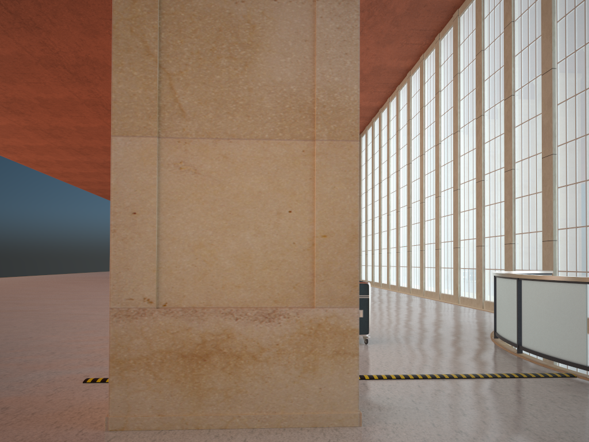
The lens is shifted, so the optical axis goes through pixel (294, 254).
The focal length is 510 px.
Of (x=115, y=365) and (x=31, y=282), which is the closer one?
(x=115, y=365)

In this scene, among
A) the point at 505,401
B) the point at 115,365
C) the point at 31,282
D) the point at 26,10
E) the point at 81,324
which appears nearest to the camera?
the point at 115,365

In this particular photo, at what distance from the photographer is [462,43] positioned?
30300 mm

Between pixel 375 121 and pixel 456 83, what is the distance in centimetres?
2278

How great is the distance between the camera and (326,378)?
20.5ft

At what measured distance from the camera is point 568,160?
19.8 m

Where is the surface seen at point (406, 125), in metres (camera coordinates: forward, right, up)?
(41.89, 9.21, 10.63)

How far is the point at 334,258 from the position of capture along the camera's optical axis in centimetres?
629

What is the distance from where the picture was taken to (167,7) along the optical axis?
623 centimetres

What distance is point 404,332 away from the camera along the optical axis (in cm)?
1464

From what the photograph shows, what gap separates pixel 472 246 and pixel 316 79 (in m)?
24.6

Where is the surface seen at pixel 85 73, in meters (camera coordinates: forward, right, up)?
(41.52, -17.01, 14.71)

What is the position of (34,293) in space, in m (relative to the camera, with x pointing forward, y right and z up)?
(32.58, -16.62, -2.48)

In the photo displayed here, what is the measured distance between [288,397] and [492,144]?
23847mm

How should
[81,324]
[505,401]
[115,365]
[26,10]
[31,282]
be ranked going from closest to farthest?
1. [115,365]
2. [505,401]
3. [81,324]
4. [26,10]
5. [31,282]

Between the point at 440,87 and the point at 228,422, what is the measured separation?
32.4m

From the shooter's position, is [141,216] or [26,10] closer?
[141,216]

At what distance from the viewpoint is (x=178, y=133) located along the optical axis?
6211mm

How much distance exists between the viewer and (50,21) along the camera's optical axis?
32407mm

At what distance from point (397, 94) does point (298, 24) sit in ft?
133

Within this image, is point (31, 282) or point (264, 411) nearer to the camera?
point (264, 411)

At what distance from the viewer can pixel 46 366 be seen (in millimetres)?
9729

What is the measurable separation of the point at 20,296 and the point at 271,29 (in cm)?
2874
